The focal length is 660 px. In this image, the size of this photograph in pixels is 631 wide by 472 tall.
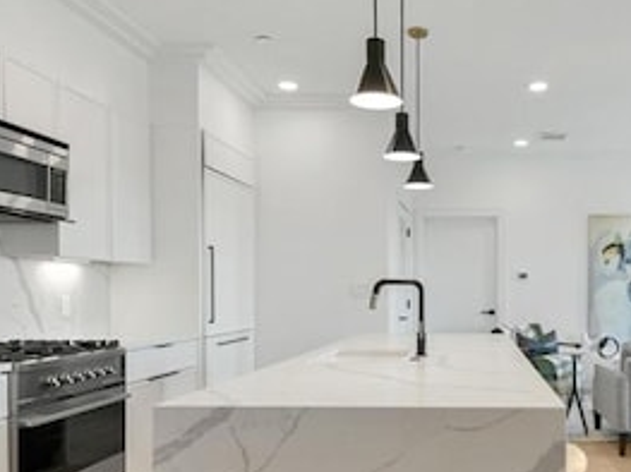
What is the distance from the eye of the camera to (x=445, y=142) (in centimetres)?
720

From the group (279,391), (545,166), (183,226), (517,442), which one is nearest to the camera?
(517,442)

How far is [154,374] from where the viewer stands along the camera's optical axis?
153 inches

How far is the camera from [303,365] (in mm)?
2385

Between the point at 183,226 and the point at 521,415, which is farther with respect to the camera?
the point at 183,226

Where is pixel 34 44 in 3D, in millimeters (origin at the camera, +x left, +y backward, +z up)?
(1306, -3812, 915)

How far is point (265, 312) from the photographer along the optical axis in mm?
5533

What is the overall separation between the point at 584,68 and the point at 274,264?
112 inches

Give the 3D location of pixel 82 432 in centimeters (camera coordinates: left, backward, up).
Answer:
(100, -321, -90)

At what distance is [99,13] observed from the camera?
13.7ft

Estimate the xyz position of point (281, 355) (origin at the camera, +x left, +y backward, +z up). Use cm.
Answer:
(23, -551, -99)

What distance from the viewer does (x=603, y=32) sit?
3.92 m

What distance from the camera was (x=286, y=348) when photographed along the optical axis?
18.1ft

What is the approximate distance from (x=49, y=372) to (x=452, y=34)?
2.87 meters

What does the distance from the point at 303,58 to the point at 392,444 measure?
3596mm

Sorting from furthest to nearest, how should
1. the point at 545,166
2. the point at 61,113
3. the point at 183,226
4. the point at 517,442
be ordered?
the point at 545,166 > the point at 183,226 > the point at 61,113 > the point at 517,442

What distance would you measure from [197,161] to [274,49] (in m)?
0.88

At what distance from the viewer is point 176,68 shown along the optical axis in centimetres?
475

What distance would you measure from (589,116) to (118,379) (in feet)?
15.1

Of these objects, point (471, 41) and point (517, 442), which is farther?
point (471, 41)

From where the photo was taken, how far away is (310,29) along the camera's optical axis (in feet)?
13.9

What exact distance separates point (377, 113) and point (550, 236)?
3.14 m
